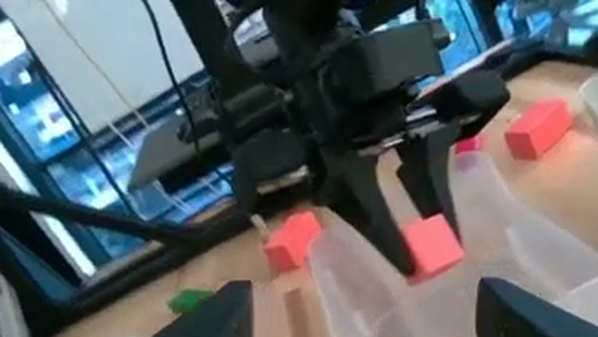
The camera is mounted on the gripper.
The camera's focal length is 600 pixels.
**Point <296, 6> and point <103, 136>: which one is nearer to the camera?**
Point <296, 6>

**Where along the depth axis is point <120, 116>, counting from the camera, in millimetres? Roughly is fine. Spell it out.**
Three thousand five hundred twenty-two millimetres

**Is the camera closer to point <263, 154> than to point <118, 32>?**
Yes

